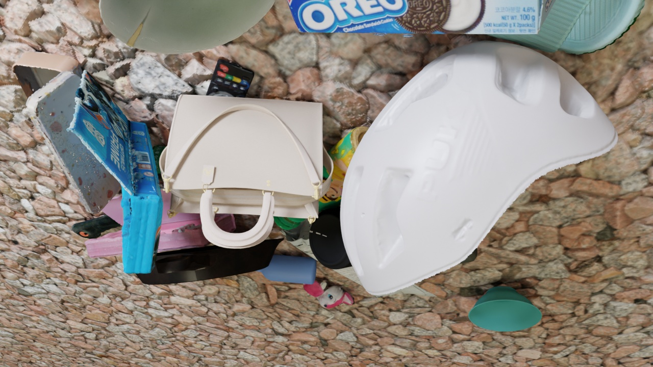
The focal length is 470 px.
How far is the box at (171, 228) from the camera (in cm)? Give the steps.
Endpoints: (84, 241), (235, 227)
True size ≈ 23.5 cm
Size in the image = sqrt((235 - 84)^2 + (241 - 227)^2) = 152 px
Depth = focal length * true size / size in the image = 470 * 23.5 / 152 = 72.7 cm
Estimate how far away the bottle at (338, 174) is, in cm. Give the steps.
Endpoints: (367, 127), (283, 230)
True size ≈ 18.4 cm
Size in the image = sqrt((367 - 283)^2 + (230 - 127)^2) = 133 px
Depth = focal length * true size / size in the image = 470 * 18.4 / 133 = 65.0 cm
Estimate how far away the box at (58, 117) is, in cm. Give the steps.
Endpoints: (41, 52), (97, 213)
True size ≈ 23.3 cm
Size in the image = sqrt((97 - 41)^2 + (213 - 52)^2) = 170 px
Depth = focal length * true size / size in the image = 470 * 23.3 / 170 = 64.4 cm
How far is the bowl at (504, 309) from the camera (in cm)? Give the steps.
Endpoints: (468, 314), (541, 314)
True size ≈ 13.2 cm
Size in the image = 541 - 468 = 73 px
Depth = focal length * true size / size in the image = 470 * 13.2 / 73 = 85.0 cm
